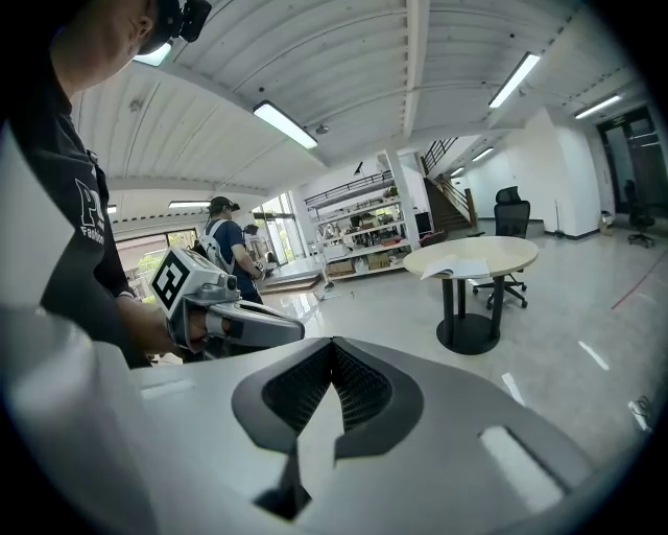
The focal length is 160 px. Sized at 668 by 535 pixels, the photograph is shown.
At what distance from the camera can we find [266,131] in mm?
1852

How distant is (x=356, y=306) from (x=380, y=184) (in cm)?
230.5

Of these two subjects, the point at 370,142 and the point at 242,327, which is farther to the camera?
the point at 370,142

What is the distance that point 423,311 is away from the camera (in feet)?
5.377

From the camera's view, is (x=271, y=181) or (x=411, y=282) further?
(x=271, y=181)

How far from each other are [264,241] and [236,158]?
3882mm

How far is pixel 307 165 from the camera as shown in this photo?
11.074 feet

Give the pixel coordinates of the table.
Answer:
(491, 252)

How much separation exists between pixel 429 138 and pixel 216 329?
14.035ft

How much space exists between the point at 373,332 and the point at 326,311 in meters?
0.970

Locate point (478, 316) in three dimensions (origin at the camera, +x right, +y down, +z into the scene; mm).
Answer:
(1395, 517, 1191)

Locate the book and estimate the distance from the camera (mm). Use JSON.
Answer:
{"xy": [467, 270], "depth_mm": 655}

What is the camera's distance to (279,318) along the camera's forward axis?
0.167 meters

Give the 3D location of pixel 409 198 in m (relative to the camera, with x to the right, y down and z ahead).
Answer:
(1.492, -1.316, 2.892)

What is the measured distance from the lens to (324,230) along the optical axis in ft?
11.777

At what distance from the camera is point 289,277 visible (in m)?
4.755

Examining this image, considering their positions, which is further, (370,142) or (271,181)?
(271,181)

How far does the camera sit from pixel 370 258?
3.191 m

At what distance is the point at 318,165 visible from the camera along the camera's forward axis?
3.187 meters
